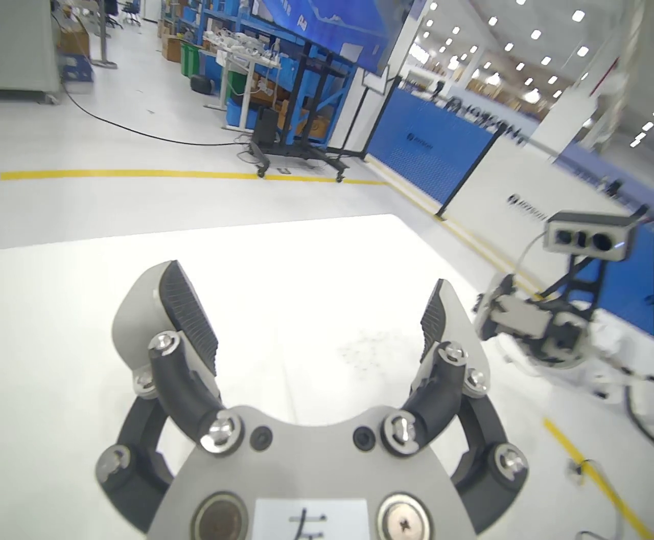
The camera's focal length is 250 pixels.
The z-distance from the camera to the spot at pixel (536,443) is thirty-seven centimetres.
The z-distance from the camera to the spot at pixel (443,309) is ten centimetres.
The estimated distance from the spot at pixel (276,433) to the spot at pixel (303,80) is two hundred ninety-one centimetres.
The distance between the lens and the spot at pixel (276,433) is six centimetres.
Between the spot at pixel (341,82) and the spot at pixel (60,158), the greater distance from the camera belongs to the spot at pixel (341,82).
